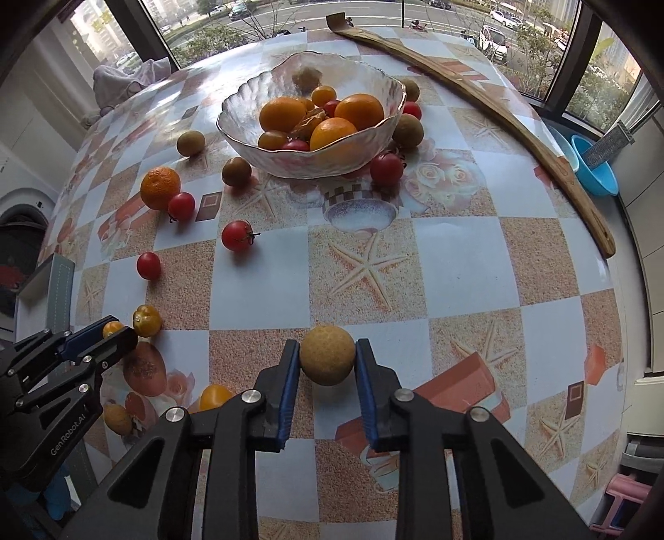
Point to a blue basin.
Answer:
(594, 166)

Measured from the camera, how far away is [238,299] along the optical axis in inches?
5.95

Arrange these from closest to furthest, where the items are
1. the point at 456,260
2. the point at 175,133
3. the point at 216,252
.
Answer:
the point at 456,260, the point at 216,252, the point at 175,133

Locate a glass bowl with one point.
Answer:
(249, 104)

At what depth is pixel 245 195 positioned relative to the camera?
0.568 feet

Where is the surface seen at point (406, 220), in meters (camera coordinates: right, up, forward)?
(0.051, 0.040, 0.151)

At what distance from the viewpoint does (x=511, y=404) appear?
110 mm

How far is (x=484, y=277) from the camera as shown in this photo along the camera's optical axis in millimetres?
134

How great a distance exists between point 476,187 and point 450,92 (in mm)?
133

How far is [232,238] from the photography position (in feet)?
0.48

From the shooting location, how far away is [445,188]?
154 millimetres

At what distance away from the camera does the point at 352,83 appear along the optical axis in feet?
0.53

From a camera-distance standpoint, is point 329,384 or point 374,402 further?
point 329,384

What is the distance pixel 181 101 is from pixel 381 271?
353 millimetres

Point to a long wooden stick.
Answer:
[519, 125]

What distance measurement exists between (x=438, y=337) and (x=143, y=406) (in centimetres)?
20.9

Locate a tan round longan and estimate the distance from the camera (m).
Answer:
[328, 360], 0.105 m

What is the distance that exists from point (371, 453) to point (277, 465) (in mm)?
55

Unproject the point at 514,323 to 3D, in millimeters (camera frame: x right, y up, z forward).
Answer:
(116, -24, 124)

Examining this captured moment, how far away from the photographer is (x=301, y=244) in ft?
0.51

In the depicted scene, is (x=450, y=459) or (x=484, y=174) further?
(x=484, y=174)
